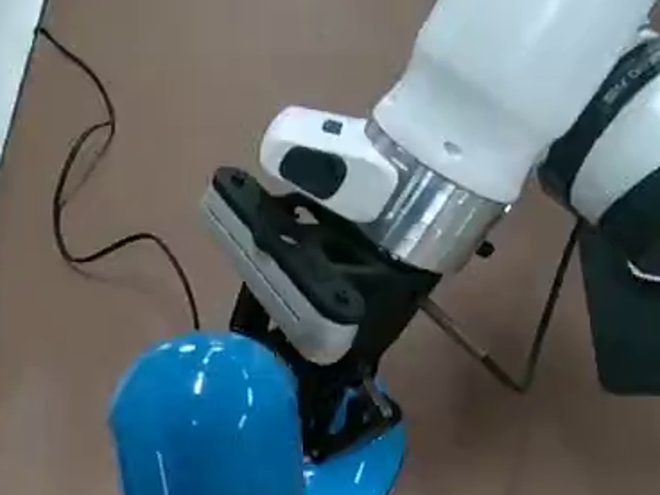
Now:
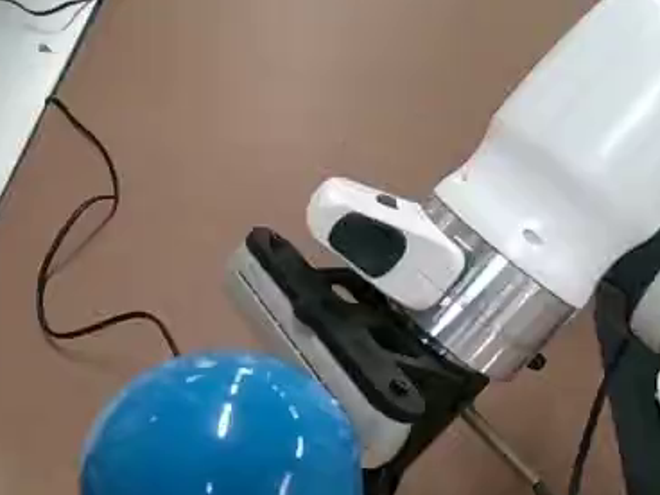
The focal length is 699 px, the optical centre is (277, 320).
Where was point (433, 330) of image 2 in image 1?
[380, 240]
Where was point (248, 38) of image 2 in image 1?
out of view
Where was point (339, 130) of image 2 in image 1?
[318, 24]
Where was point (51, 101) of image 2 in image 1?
[39, 31]
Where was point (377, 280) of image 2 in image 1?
[326, 202]
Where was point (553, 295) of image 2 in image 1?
[481, 197]
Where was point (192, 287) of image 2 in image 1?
[192, 201]
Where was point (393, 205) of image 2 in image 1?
[337, 130]
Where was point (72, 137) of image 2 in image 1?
[64, 67]
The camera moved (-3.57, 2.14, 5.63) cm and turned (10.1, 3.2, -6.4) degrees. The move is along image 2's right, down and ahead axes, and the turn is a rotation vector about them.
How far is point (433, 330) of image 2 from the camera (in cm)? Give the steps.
In image 1: (380, 240)
Lens distortion: small
Corrected for the turn = (380, 240) rotated by (-10.1, -3.2, 6.4) degrees = (341, 373)
Disparity in x = 341 - 433 = -92 px
Pixels from centre = 341 - 277 = 64 px
Depth = (focal length * move right - pixels from centre * move ahead) / disparity = (699 * (-3.57) - 64 * 5.63) / (-92) = (-2495.43 - 360.32) / (-92) = -2855.75 / (-92) = 31.0 cm
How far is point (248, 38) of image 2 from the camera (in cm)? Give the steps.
In image 1: out of view, so can't triangulate
Estimated depth ≈ 80.5 cm
